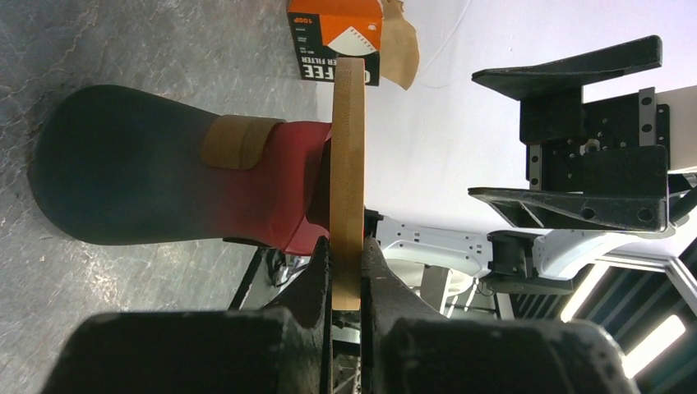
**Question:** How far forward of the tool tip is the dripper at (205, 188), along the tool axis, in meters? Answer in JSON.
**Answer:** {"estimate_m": 0.029}

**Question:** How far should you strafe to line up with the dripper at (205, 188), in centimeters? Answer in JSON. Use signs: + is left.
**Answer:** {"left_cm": 6.8}

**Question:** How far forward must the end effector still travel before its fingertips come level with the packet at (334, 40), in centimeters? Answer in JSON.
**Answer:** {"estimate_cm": 42.2}

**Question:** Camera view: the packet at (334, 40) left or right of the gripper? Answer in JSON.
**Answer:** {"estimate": "left"}

